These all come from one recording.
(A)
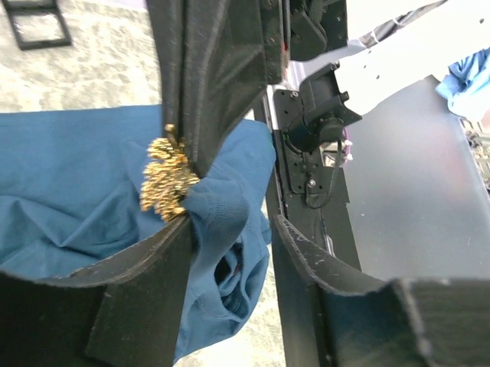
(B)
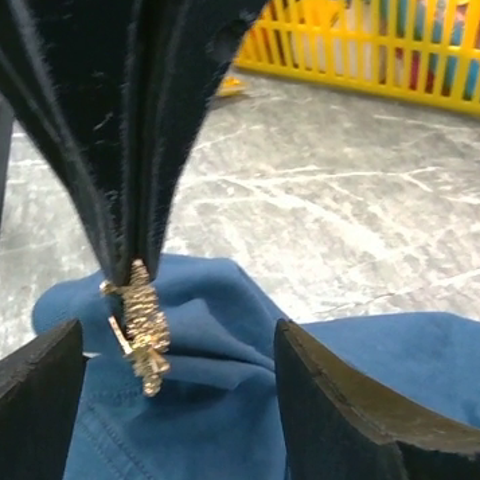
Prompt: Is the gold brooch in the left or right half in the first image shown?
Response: left

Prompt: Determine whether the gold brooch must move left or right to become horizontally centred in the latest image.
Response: right

